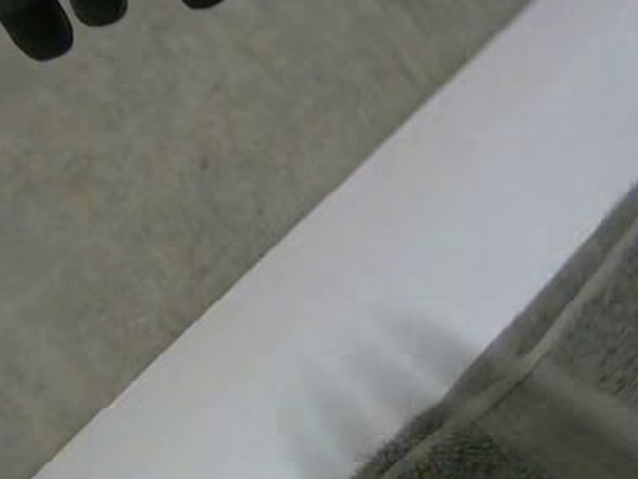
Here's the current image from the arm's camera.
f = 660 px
Q: Estimate the distance between the camera and the spot at pixel column 161, row 191. Use millimeters. Roughly is fine. Use a full sentence.
A: The camera sees the spot at pixel column 161, row 191 at a depth of 582 millimetres.
Q: Estimate the distance between the camera and the spot at pixel column 340, row 194. Use millimeters. Roughly is fine. Use a full sentence.
A: The camera sees the spot at pixel column 340, row 194 at a depth of 602 millimetres.
Q: Estimate the distance between the camera and the spot at pixel column 527, row 81. Use millimeters. Roughly is fine. Use a full sentence.
A: The camera sees the spot at pixel column 527, row 81 at a depth of 499 millimetres.
Q: Estimate the distance between the camera and the spot at pixel column 637, row 46. Use millimeters. Roughly is fine. Use a full sentence.
A: The camera sees the spot at pixel column 637, row 46 at a depth of 425 millimetres.
Q: Estimate the distance between the camera and the spot at pixel column 424, row 26. Use millimeters. Roughly is fine. Use a full sentence.
A: The camera sees the spot at pixel column 424, row 26 at a depth of 624 millimetres.
